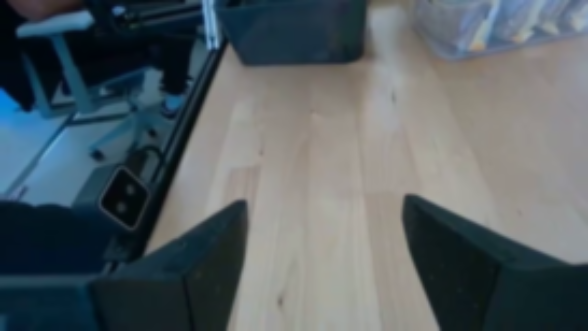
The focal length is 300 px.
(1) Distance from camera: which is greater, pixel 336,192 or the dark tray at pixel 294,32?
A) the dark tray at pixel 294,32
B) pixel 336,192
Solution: A
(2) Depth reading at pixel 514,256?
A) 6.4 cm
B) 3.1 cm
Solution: A
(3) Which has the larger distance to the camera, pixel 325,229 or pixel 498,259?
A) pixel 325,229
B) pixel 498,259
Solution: A
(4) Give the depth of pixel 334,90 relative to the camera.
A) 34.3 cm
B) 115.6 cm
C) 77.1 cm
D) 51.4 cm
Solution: A
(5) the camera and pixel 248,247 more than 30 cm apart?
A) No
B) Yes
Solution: A
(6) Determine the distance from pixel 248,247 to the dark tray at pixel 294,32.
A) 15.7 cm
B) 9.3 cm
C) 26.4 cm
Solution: C
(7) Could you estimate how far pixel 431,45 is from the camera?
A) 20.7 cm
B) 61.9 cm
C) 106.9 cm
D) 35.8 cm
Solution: D
